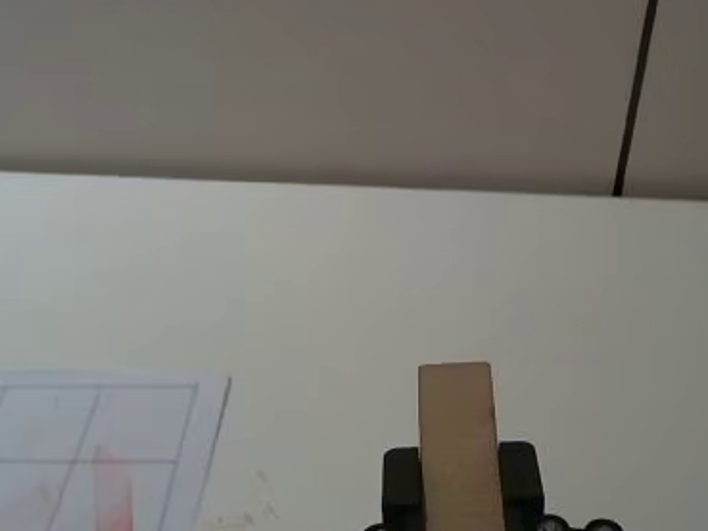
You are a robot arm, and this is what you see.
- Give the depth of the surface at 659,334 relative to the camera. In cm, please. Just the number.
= 31.9
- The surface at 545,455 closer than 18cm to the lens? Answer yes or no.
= no
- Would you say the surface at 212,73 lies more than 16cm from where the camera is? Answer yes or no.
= yes
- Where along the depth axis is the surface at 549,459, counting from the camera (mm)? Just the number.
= 287
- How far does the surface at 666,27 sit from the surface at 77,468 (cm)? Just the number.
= 31.6
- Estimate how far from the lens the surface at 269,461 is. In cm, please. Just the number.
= 29.9
